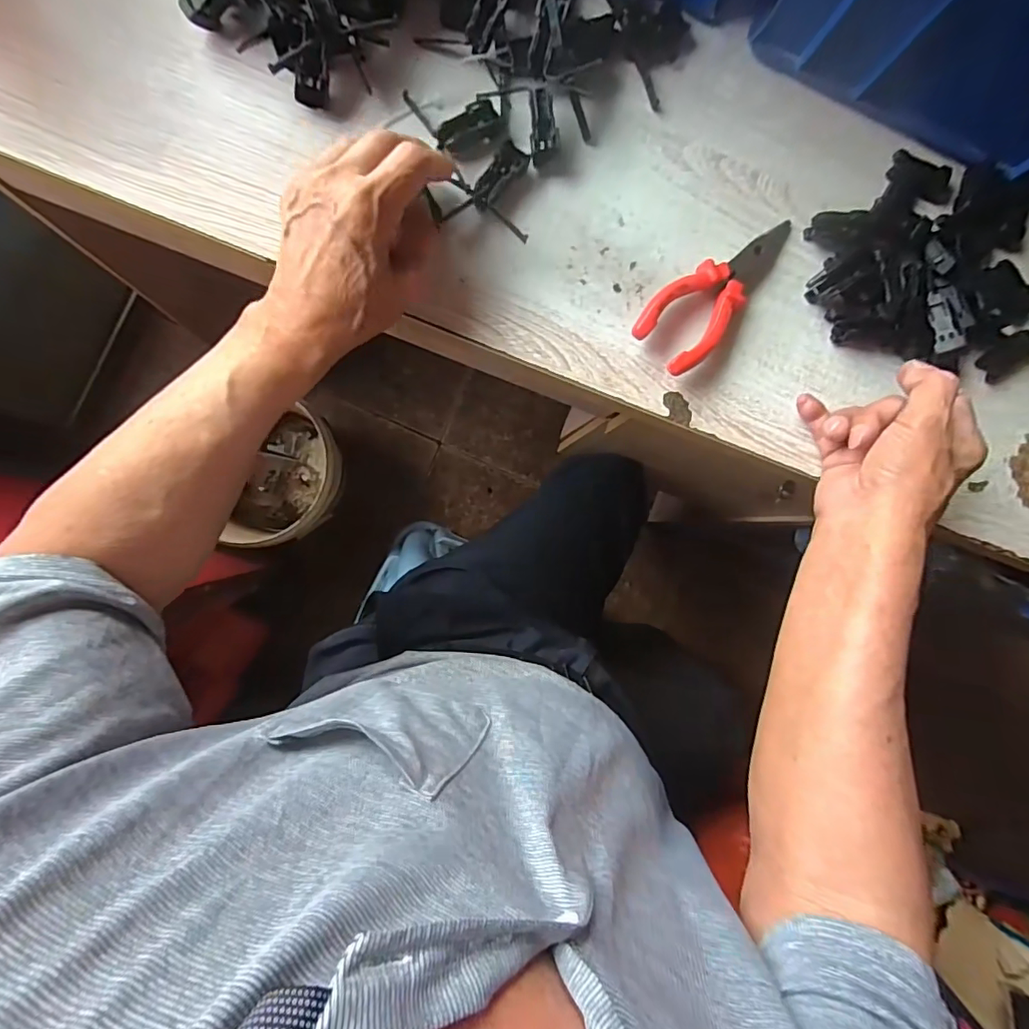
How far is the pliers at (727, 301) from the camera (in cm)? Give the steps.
Opposite edges: (632, 335), (789, 221)
Real size across the line of sight ≈ 14.1 cm
Apparent size = √((789 - 632)² + (335 - 221)²) = 194 px
Focal length ≈ 520 px
Distance from the camera = focal length · real size / apparent size = 520 · 14.1 / 194 = 37.8 cm
